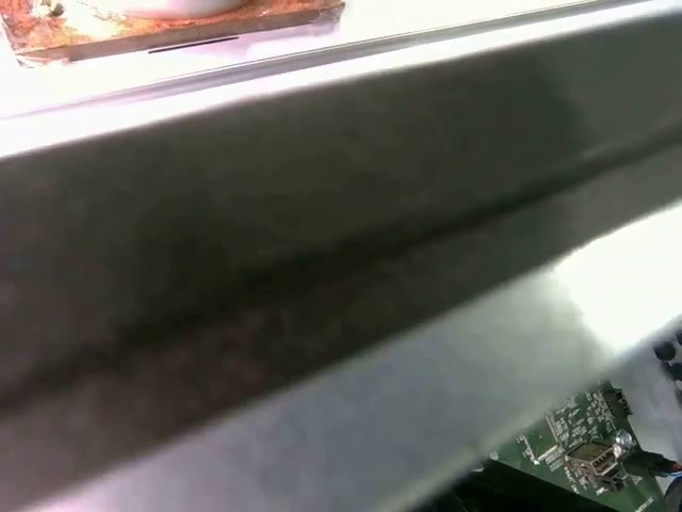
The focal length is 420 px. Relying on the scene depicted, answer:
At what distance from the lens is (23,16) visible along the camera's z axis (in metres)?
0.175

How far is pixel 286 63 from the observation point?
218mm

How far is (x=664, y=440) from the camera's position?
0.735ft

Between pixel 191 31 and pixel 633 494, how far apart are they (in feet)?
0.990

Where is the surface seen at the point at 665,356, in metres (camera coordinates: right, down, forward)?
(0.184, 0.054, 0.236)

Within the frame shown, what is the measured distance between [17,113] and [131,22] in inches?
2.47

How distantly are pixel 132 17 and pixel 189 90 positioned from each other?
38mm

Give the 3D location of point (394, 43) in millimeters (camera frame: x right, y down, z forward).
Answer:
(32, -124, 240)

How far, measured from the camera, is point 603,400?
0.663ft

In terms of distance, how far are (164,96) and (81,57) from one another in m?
0.037

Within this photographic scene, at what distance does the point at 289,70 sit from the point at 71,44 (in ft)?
0.319

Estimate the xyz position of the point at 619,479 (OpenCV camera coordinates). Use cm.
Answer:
(12.5, 9.8, 18.7)

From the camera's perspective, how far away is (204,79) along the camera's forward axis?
0.203 metres

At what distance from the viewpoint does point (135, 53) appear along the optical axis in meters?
0.195

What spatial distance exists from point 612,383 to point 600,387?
0.029 meters

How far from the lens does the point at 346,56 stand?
0.229 metres

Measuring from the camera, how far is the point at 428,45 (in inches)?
9.73

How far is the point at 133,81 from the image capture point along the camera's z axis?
0.192 meters
